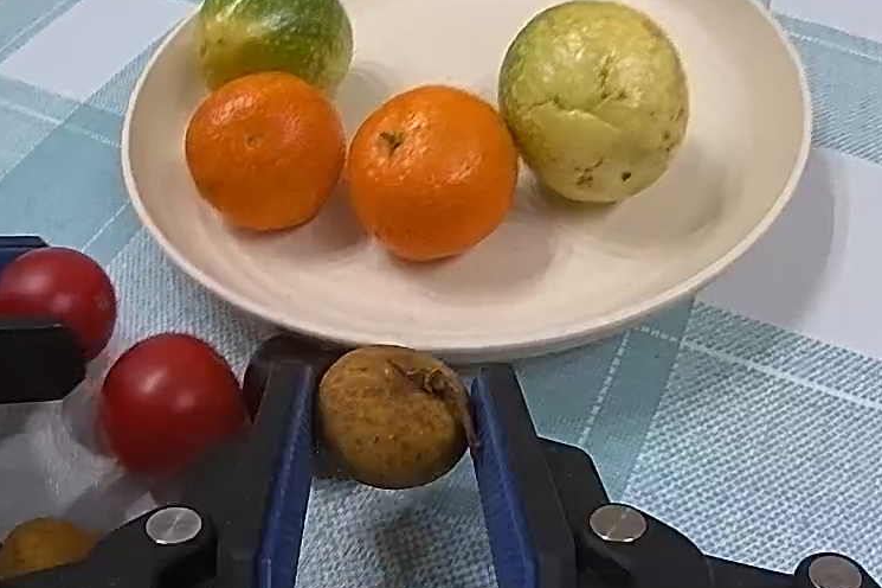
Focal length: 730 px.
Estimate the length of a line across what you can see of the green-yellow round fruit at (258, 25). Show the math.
Real size ≈ 4.7 cm
Opposite edges: (192, 21), (352, 31)
Apparent size = sqrt((352 - 192)^2 + (31 - 21)^2) = 160 px
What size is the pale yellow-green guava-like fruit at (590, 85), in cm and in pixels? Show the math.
Real size ≈ 4.8 cm
Opposite edges: (554, 5), (638, 192)
Apparent size = sqrt((638 - 554)^2 + (192 - 5)^2) = 205 px
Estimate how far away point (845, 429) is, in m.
0.134
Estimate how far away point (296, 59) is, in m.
0.197
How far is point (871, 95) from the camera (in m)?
0.207
